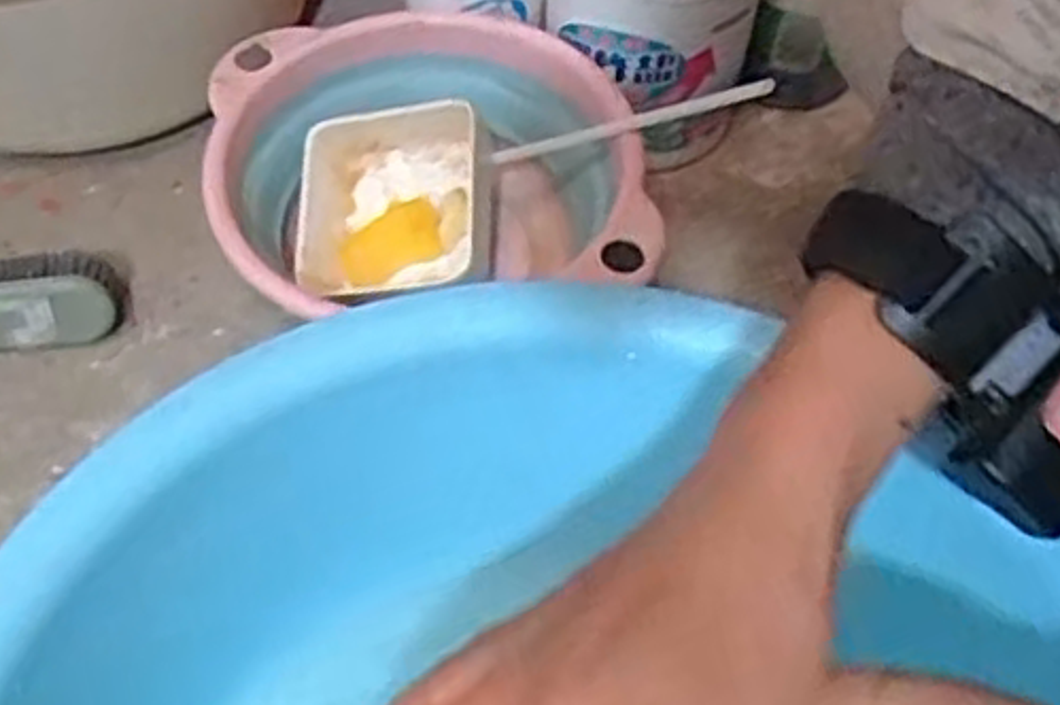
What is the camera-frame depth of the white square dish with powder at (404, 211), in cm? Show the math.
Edge pixels: (392, 108), (392, 293)
Physical size parallel to the image plane ~ 8.5 cm
Apparent size = 293 - 108 = 185 px
Focal length ~ 1270 px
Depth = focal length * physical size / apparent size = 1270 * 8.5 / 185 = 58.4 cm
